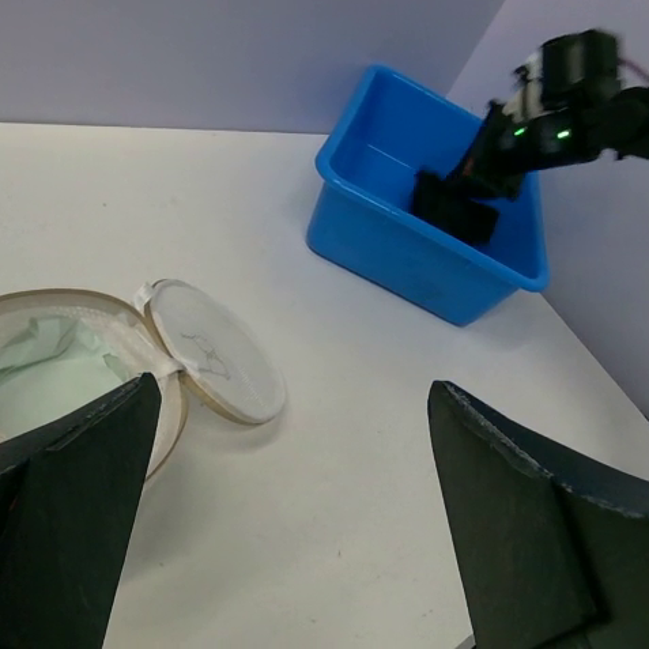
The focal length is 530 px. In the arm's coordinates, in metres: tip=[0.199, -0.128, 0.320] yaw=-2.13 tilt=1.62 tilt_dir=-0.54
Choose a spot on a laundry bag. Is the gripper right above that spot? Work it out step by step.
Laundry bag: at (27, 372)
Going straight down, the gripper lands at: (130, 631)
Error right in the image ≈ -0.115 m
Error up in the image ≈ 0.136 m
Image right, in the arm's axes = (cos(yaw), sin(yaw)) = (cos(-2.13), sin(-2.13)) = (-0.531, -0.848)
Image up, in the arm's axes = (-sin(yaw), cos(yaw)) = (0.848, -0.531)
Move = error right * image right + error up * image up = -0.115 * (-0.531, -0.848) + 0.136 * (0.848, -0.531) = (0.176, 0.025) m
Target = tip + move = (0.199, -0.128) + (0.176, 0.025) = (0.375, -0.103) m
Distance to move = sqrt(0.176^2 + 0.025^2) = 0.178 m
Lined up (within 0.02 m)? 0.178 >= 0.02, so no
